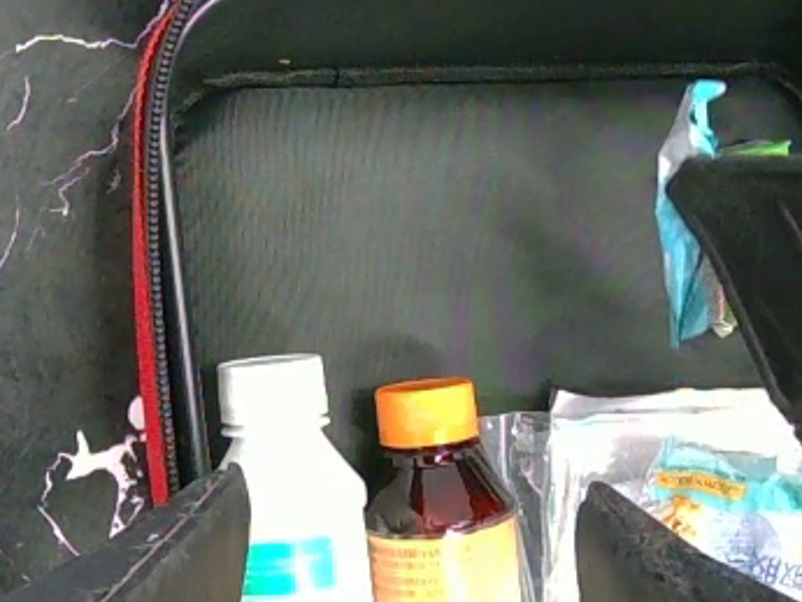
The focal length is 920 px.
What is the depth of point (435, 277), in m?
0.288
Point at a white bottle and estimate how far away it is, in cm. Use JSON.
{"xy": [291, 575], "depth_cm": 23.5}
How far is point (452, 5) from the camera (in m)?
0.226
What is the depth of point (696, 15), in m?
0.255
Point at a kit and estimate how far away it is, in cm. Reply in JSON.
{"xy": [168, 284], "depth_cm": 19.3}
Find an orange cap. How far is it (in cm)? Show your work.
Location: (428, 414)
Opposite edges: (377, 418), (474, 410)
Size in pixels = sqrt((474 - 377)^2 + (418 - 410)^2) = 97 px
Real size ≈ 2.8 cm
Distance from the camera = focal length * real size / size in pixels = 920 * 2.8 / 97 = 26.6 cm
